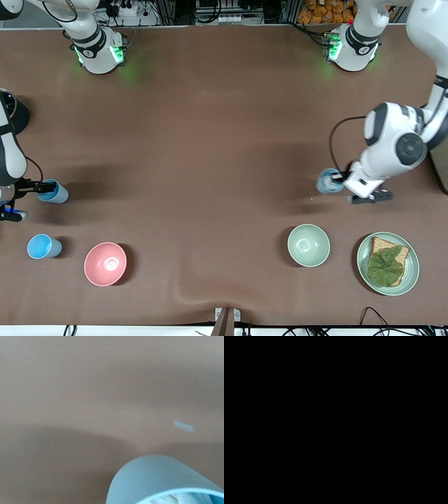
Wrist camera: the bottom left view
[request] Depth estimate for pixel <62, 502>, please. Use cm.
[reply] ~25.5 cm
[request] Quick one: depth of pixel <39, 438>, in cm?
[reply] ~24.2 cm
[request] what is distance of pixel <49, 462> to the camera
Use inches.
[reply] ~9.7 in
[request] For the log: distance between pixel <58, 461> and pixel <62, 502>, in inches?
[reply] ~1.4 in
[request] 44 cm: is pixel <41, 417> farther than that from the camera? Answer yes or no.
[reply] no
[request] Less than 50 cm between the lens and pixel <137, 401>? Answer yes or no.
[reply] yes
